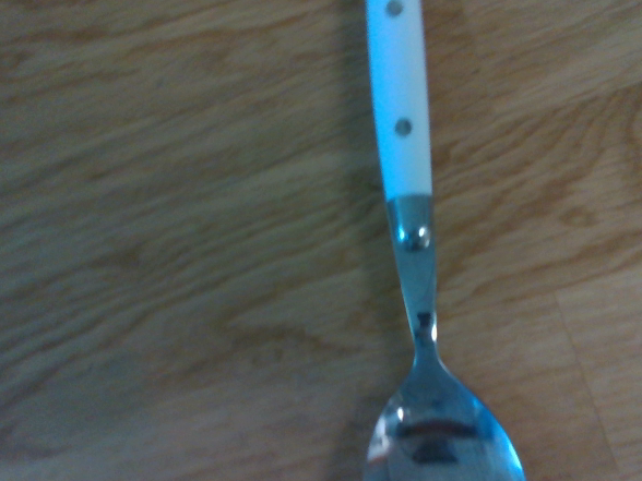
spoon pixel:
(409, 203)
